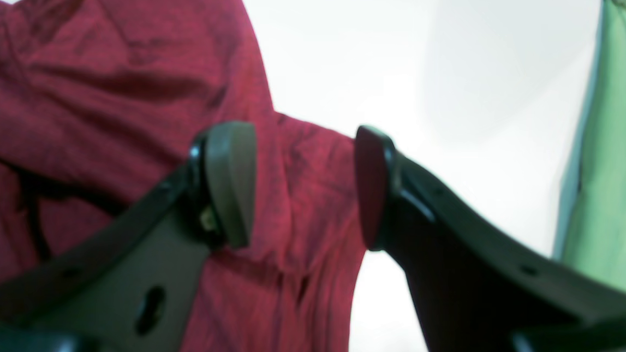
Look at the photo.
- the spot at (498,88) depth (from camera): 0.25 metres
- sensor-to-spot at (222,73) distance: 0.19 metres
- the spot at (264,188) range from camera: 0.18 metres
